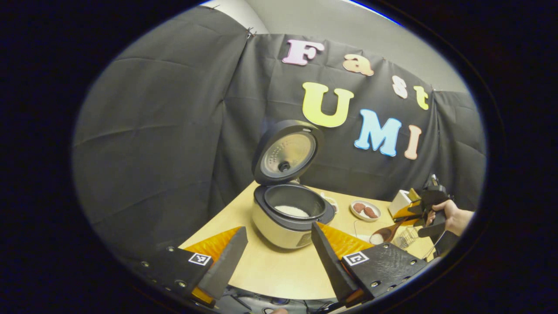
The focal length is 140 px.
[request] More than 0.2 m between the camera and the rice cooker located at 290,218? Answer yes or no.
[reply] Yes.
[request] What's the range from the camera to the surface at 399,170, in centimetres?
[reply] 82.2 cm.
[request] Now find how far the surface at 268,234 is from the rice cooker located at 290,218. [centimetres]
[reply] 10.3 cm.
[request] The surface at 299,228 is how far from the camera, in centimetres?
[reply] 33.3 cm.
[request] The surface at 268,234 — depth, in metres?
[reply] 0.379 m.
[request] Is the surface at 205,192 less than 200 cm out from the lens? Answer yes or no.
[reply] Yes.
